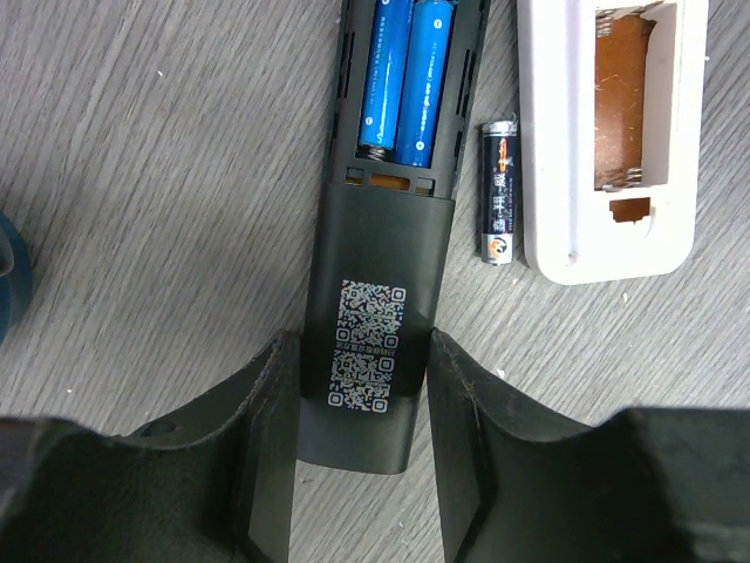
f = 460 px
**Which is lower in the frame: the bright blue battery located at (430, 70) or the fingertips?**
The fingertips

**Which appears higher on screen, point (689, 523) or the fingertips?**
The fingertips

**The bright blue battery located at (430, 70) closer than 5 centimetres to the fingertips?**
No

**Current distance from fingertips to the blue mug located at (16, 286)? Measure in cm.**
Approx. 10.3 centimetres

